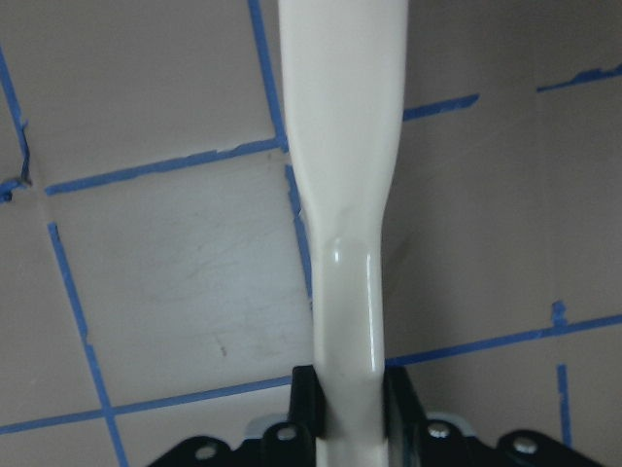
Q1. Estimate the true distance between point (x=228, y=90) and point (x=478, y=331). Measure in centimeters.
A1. Roughly 34.1 centimeters.

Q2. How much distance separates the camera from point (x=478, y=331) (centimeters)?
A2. Roughly 46.0 centimeters.

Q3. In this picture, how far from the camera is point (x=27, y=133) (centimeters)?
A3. Roughly 42.5 centimeters.

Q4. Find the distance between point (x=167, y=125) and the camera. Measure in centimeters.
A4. Roughly 42.3 centimeters.

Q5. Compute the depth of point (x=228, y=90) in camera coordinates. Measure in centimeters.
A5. Roughly 41.6 centimeters.

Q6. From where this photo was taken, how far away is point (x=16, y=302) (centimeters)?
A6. Roughly 46.0 centimeters.

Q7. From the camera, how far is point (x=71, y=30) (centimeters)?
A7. Roughly 40.6 centimeters.

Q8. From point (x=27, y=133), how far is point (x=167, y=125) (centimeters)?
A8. Roughly 13.4 centimeters.

